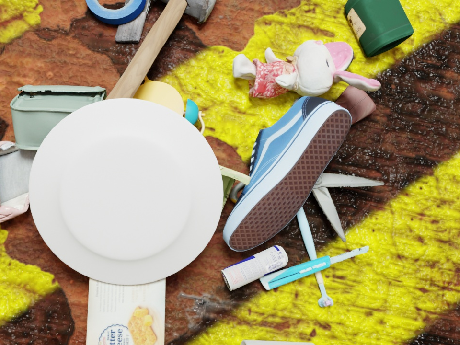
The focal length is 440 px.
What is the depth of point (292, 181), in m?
0.584
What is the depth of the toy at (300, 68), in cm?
64.7
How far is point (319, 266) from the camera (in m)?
0.628
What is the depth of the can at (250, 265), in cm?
63.5
